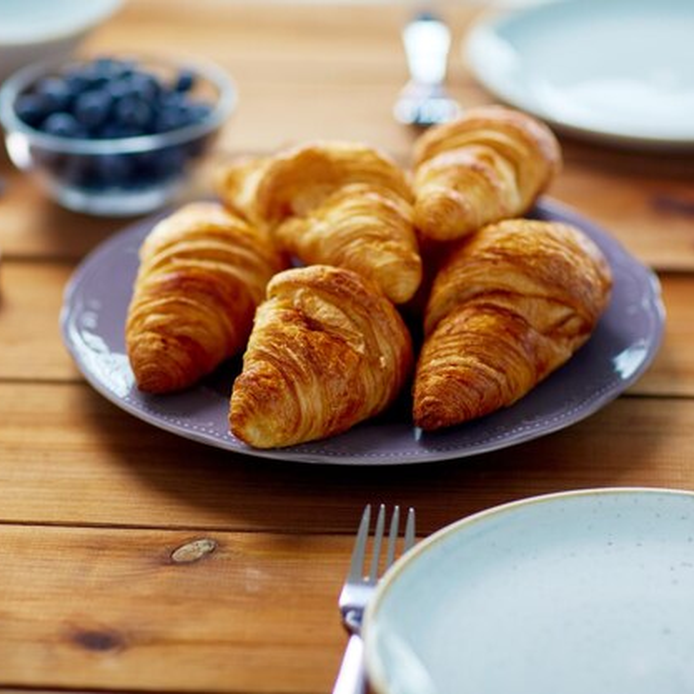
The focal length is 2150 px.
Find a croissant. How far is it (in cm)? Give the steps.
Pixel: (506, 317)
Opposite edges: (415, 421), (579, 232)
Span in pixels = sqrt((579 - 415)^2 + (421 - 232)^2) = 250 px
True span: about 10.9 cm
Depth = focal length * true span / span in pixels = 2150 * 10.9 / 250 = 93.7 cm
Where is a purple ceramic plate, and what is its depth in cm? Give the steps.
Pixel: (395, 425)
Opposite edges: (75, 360), (644, 370)
Span in pixels = sqrt((644 - 75)^2 + (370 - 360)^2) = 569 px
True span: about 25.2 cm
Depth = focal length * true span / span in pixels = 2150 * 25.2 / 569 = 95.2 cm
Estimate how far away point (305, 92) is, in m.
1.302
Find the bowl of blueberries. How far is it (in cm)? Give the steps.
Pixel: (114, 128)
Opposite edges: (5, 137), (227, 118)
Span in pixels = sqrt((227 - 5)^2 + (137 - 118)^2) = 223 px
True span: about 12.0 cm
Depth = focal length * true span / span in pixels = 2150 * 12.0 / 223 = 115.7 cm
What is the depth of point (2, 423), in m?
0.971
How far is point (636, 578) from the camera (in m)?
0.823
